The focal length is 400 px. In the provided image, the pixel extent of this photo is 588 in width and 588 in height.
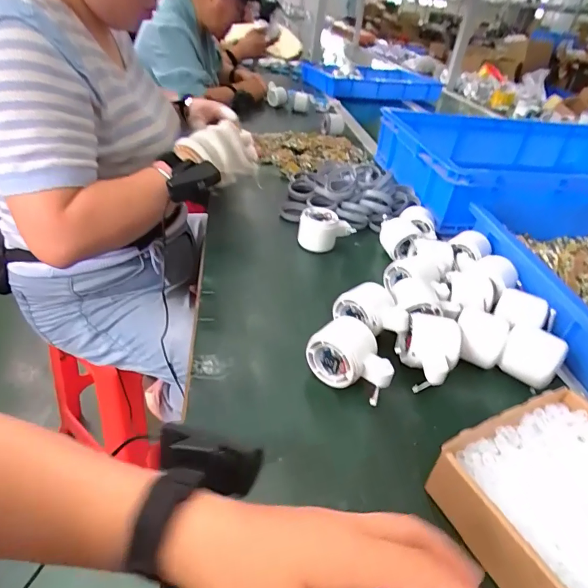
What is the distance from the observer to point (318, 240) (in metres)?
0.62

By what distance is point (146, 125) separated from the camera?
2.028 ft

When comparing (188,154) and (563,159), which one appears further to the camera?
(563,159)

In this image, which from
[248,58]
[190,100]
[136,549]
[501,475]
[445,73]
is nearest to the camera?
[136,549]

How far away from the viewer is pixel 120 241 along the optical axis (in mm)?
544

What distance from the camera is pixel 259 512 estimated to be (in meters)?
0.23

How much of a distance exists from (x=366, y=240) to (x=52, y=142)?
475 mm

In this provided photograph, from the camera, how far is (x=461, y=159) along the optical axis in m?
1.06

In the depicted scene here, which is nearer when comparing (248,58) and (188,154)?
(188,154)

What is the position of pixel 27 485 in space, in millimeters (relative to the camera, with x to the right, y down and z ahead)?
(-163, 117, 248)

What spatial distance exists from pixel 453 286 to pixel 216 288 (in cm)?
30.7

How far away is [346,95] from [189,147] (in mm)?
1207

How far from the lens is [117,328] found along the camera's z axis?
0.69m

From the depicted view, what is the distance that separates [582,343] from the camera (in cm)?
45.6

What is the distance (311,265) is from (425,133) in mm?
591

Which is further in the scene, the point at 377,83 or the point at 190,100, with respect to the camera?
the point at 377,83

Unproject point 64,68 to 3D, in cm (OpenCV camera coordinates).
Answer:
(-26.8, -26.2, 47.1)

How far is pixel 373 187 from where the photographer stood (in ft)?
2.43

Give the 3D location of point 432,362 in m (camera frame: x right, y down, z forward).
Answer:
(0.141, 0.070, 0.413)

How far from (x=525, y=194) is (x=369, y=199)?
0.26m

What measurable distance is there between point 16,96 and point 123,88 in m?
0.16

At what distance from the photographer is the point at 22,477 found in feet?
0.82

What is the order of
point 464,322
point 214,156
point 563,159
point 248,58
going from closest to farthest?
point 464,322 → point 214,156 → point 563,159 → point 248,58
